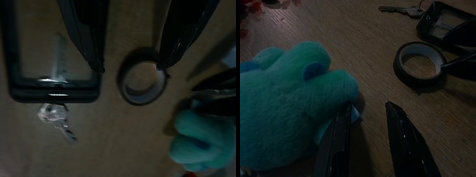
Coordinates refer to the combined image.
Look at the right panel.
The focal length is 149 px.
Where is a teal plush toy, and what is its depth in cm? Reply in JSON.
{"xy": [287, 100], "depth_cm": 8.6}
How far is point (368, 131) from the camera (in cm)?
11.7
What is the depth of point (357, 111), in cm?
12.4
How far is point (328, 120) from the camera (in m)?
0.098
